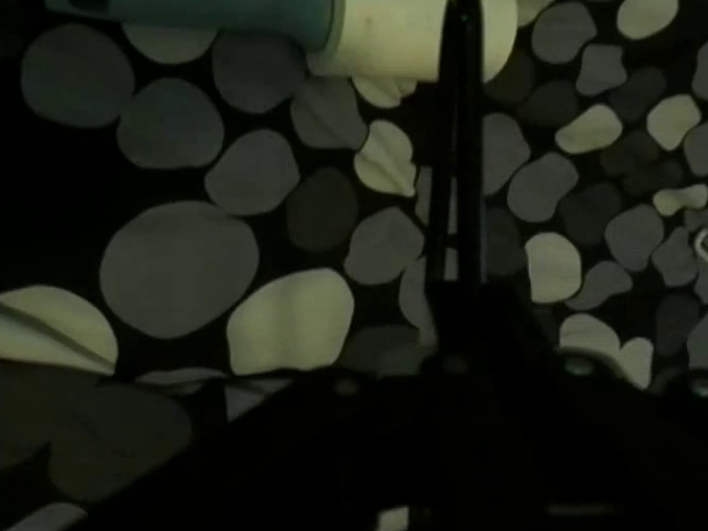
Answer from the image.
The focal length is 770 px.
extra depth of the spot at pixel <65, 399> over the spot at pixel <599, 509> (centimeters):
30.2
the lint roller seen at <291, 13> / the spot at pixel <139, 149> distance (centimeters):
10.4
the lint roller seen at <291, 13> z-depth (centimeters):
37.5
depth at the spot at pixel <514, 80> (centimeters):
46.3
